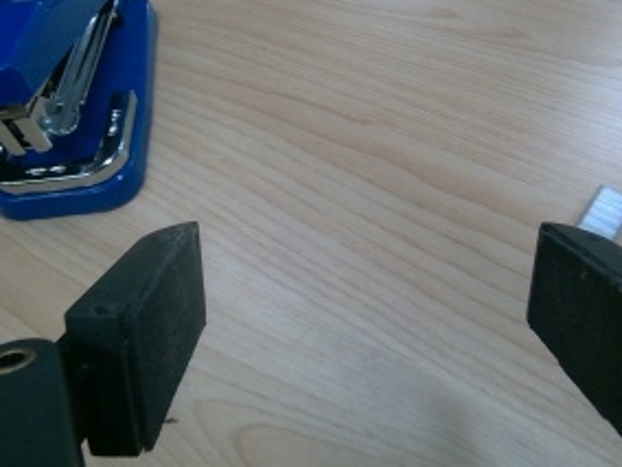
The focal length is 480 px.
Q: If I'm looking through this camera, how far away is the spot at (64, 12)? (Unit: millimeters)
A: 179
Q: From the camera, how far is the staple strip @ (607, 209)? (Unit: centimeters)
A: 16
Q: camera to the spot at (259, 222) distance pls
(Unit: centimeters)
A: 18
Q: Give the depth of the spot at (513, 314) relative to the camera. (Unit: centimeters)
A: 15
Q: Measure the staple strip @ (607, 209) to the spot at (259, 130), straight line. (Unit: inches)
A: 5
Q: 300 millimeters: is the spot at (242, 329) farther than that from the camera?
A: no
